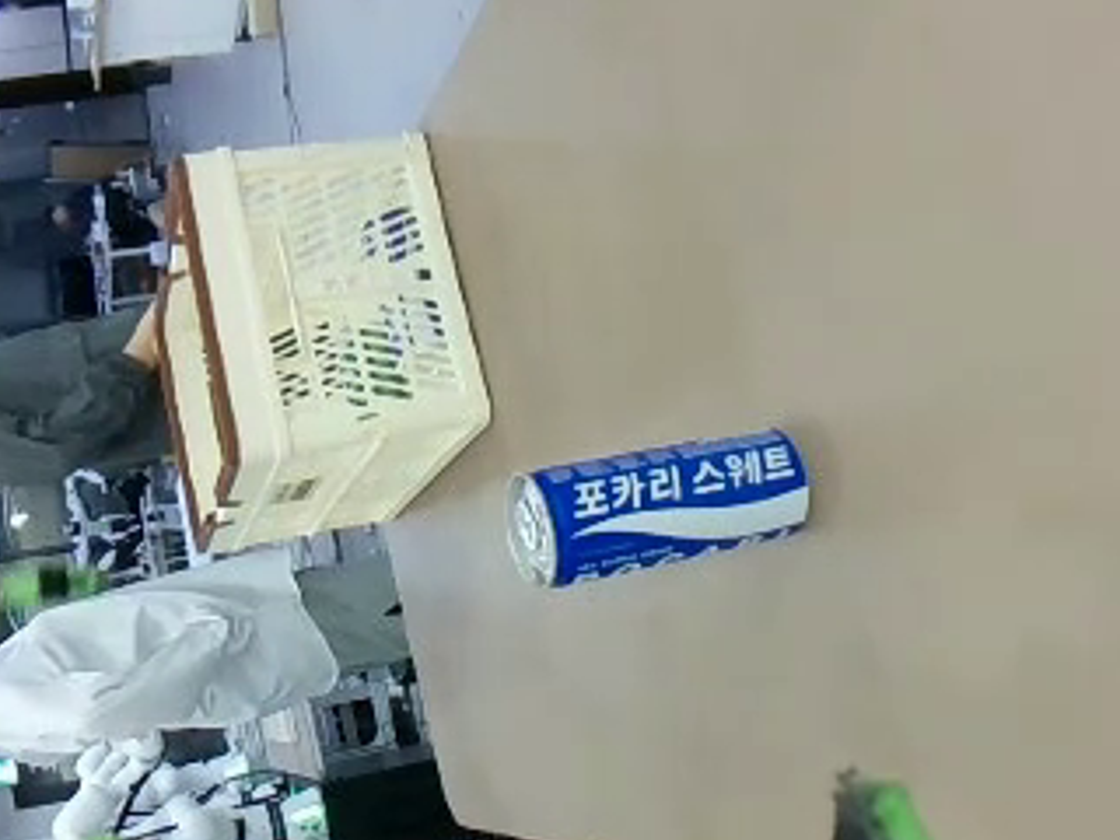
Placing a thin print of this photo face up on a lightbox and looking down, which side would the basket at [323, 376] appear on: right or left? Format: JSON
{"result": "left"}

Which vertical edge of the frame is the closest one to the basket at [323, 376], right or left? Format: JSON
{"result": "left"}

